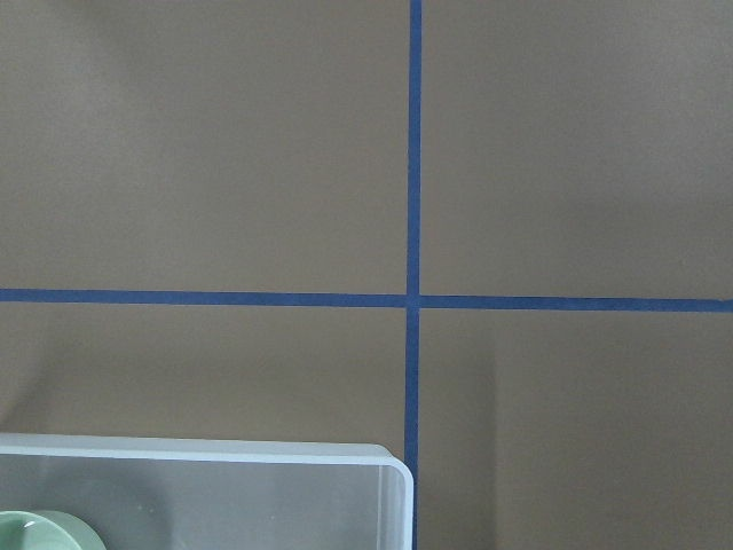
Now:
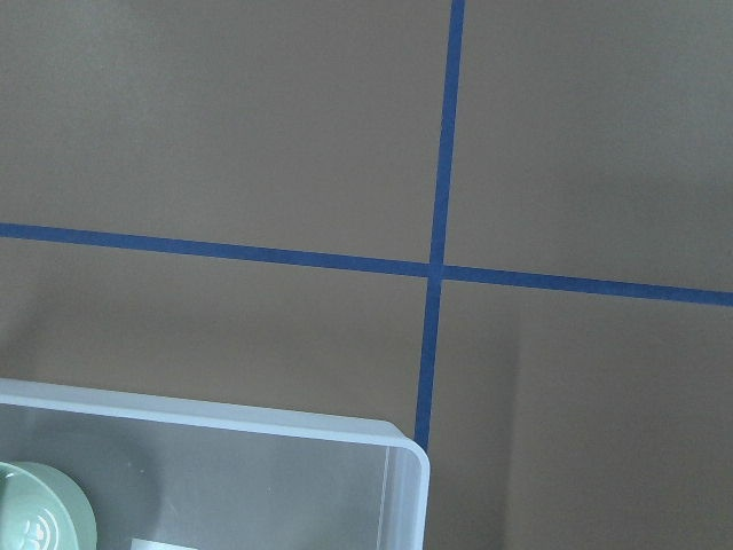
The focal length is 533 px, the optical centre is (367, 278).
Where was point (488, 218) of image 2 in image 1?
[456, 249]
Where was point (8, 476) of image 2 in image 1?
[27, 524]
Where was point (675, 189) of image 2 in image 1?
[623, 210]
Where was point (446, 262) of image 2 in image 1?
[421, 293]
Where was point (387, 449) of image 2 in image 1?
[380, 469]
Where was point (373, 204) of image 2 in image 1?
[351, 245]
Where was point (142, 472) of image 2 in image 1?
[153, 512]
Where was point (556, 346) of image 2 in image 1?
[528, 362]
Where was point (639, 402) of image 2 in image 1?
[610, 408]
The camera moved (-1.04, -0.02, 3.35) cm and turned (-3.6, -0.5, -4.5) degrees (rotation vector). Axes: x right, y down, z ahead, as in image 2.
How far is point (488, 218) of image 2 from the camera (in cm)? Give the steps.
Match in image 1: (456, 249)
Lens distortion: small
Corrected for the turn = (456, 249) rotated by (3.6, 0.5, 4.5) degrees = (465, 223)
Parallax in x = 465 − 488 = -23 px
Pixels from centre = 465 − 367 = 98 px
Depth = (focal length × move right − pixels from centre × move ahead) ÷ parallax = (533 × (-1.04) − 98 × 3.35) ÷ (-23) = (-554.32 − 328.3) ÷ (-23) = -882.62 ÷ (-23) = 38.4 cm
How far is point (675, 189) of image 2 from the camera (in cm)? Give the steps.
Match in image 1: (623, 210)
Lens distortion: small
Corrected for the turn = (623, 210) rotated by (3.6, 0.5, 4.5) degrees = (637, 196)
Parallax in x = 637 − 675 = -38 px
Pixels from centre = 637 − 367 = 270 px
Depth = (focal length × move right − pixels from centre × move ahead) ÷ parallax = (533 × (-1.04) − 270 × 3.35) ÷ (-38) = (-554.32 − 904.5) ÷ (-38) = -1458.82 ÷ (-38) = 38.4 cm
